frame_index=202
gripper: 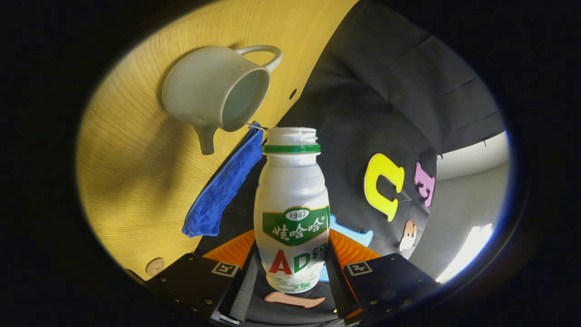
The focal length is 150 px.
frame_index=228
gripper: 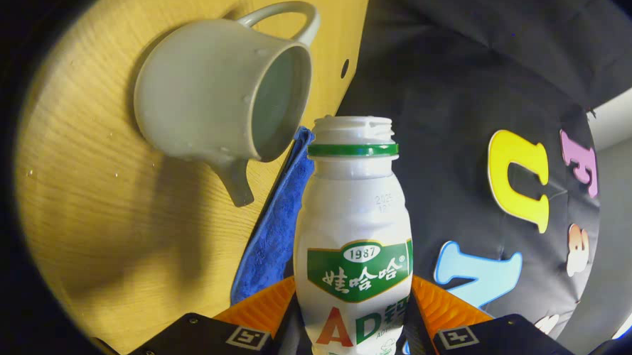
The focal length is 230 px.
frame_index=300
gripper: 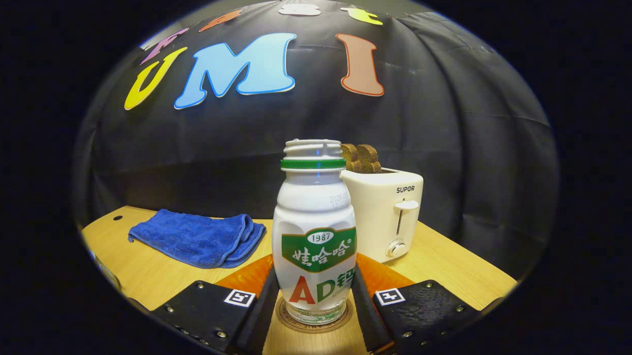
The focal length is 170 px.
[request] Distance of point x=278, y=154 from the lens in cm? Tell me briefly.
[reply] Maybe 39.0 centimeters.
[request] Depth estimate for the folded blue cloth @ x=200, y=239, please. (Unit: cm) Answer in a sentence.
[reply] The camera is 23.4 centimeters from the folded blue cloth @ x=200, y=239.
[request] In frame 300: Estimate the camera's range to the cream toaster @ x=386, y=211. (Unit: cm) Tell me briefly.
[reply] Estimated at 19.1 centimeters.
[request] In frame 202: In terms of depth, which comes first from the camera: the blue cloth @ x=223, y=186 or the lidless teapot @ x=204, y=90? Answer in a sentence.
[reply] The lidless teapot is closer to the camera.
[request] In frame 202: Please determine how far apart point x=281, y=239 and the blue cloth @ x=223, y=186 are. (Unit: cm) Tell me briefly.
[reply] Somewhere around 27.8 centimeters.
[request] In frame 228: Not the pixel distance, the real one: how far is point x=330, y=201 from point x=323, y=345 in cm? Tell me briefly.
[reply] Approximately 9.5 centimeters.
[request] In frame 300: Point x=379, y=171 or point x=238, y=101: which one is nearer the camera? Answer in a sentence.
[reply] It's point x=379, y=171.
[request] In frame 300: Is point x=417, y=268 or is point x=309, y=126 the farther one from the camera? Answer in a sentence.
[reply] Point x=309, y=126 is further away.
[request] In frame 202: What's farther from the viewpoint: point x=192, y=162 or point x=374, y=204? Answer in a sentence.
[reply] Point x=374, y=204 is deeper.
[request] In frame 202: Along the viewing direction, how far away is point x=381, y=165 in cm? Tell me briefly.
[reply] 61.2 centimeters, roughly.
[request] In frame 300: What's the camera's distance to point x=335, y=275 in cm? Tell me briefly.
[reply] About 8.3 centimeters.
